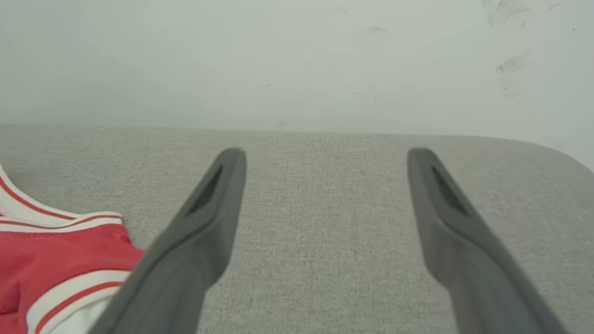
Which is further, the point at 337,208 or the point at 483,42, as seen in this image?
the point at 483,42

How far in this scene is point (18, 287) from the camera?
0.253m

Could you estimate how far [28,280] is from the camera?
0.826 ft

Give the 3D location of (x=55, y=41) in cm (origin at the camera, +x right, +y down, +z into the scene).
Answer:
(-36.4, -19.1, 62.2)

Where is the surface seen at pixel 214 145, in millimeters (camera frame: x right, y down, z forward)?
(-86, -24, 436)

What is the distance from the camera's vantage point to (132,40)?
613mm

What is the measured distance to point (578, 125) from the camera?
0.643m

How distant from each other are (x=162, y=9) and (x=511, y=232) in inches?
20.89

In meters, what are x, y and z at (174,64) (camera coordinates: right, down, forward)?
(-0.187, -0.158, 0.631)

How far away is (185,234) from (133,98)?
64.1 cm

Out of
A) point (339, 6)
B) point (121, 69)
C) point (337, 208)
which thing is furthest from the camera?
point (121, 69)

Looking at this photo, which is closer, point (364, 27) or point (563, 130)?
point (364, 27)

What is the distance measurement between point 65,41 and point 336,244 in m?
0.551

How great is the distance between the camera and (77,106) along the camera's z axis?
26.83 inches

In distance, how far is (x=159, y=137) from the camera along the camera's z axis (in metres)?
0.453

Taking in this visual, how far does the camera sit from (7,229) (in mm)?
295

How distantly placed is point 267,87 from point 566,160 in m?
0.421

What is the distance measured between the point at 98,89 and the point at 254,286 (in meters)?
0.524

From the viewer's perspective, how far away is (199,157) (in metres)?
0.410

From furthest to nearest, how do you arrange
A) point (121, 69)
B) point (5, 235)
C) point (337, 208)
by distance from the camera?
point (121, 69)
point (337, 208)
point (5, 235)

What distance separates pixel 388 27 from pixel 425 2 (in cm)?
6.1

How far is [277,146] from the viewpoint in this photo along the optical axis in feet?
1.421

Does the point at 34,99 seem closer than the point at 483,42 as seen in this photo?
No
